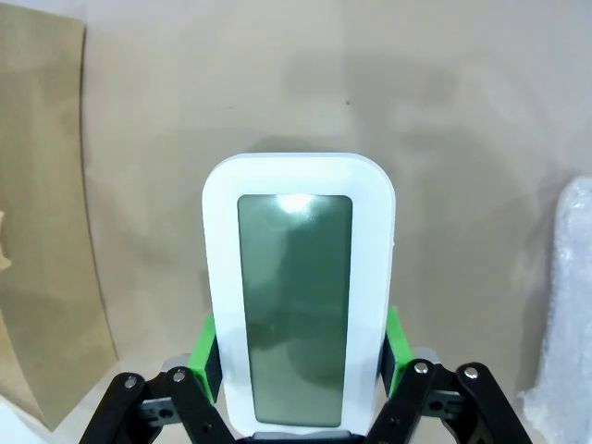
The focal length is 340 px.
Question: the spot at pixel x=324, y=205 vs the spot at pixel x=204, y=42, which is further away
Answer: the spot at pixel x=204, y=42

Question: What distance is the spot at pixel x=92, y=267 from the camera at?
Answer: approximately 7.6 inches

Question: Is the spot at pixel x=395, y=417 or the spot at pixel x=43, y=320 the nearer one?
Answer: the spot at pixel x=395, y=417

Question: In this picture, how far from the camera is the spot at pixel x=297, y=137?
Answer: approximately 6.2 inches

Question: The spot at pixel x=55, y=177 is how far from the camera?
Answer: approximately 6.1 inches

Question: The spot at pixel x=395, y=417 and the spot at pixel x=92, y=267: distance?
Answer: approximately 7.9 inches

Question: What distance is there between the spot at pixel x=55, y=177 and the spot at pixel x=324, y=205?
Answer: approximately 6.1 inches

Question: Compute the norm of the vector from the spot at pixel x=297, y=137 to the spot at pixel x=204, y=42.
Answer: approximately 2.8 inches

